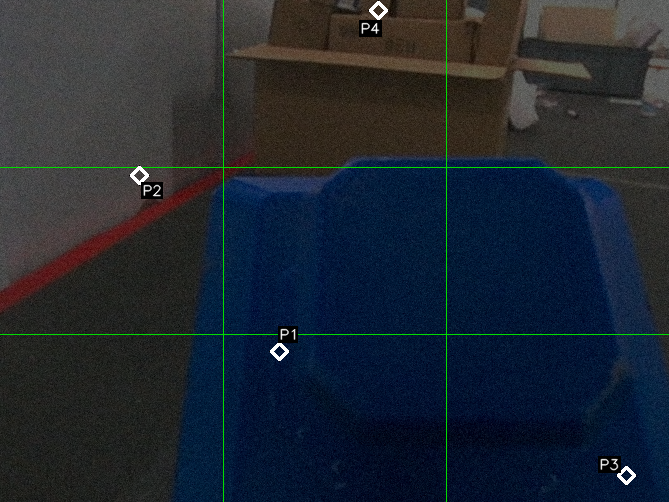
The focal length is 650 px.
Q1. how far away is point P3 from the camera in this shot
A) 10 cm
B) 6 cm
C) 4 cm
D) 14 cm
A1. B)

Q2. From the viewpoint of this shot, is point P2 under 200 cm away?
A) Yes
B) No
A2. A)

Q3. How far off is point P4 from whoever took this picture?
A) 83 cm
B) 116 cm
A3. B)

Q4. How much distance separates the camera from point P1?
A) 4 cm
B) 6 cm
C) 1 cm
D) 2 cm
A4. B)

